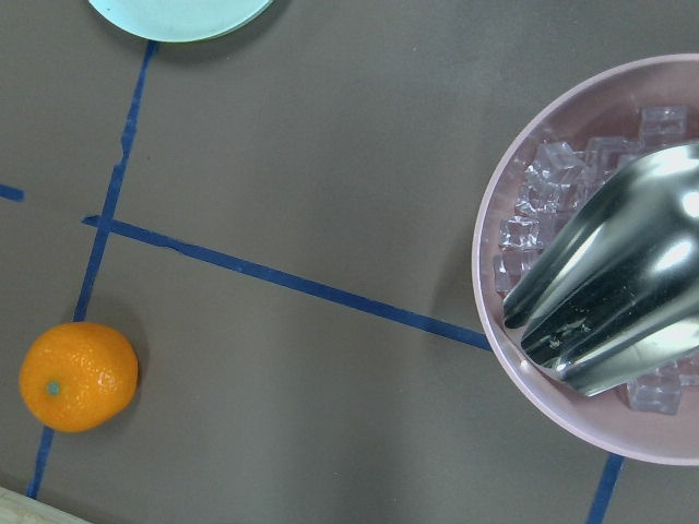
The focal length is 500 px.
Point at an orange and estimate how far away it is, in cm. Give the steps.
Pixel: (79, 373)
Edge pixels: (54, 327), (102, 421)
Span in the image = √((102 − 54)² + (421 − 327)²) = 106 px
Real span ≈ 7.5 cm
Depth = focal length × real span ÷ span in the image = 500 × 7.5 ÷ 106 = 35.4 cm
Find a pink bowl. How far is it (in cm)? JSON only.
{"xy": [601, 108], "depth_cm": 28.2}
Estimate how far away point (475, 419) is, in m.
0.355
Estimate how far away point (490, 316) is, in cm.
26.9
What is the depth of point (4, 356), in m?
0.403
